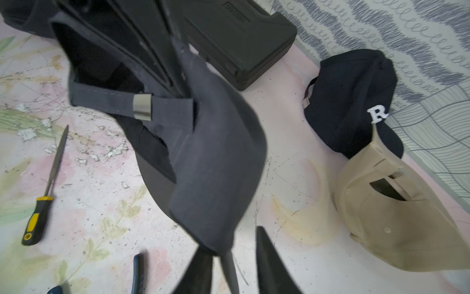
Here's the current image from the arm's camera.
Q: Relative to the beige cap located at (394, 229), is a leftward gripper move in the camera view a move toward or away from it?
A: away from
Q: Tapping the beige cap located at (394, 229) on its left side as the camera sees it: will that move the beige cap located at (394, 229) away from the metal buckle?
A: yes
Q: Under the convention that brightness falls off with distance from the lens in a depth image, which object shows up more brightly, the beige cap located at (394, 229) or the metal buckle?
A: the metal buckle
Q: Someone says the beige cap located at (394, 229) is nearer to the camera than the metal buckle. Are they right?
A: no
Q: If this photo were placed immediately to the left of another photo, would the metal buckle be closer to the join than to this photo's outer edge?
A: no
